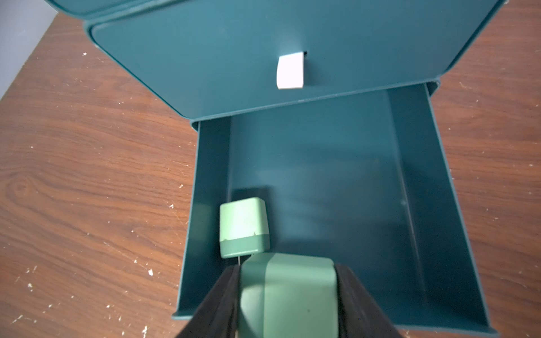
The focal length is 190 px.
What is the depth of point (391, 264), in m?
0.163
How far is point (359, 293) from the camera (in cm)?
7.3
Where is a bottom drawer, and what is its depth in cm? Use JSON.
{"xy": [342, 163], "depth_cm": 19.7}
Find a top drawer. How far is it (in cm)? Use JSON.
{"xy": [201, 49], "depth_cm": 10.0}
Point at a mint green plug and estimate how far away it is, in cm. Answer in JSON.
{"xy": [245, 240], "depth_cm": 16.7}
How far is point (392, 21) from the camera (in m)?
0.093
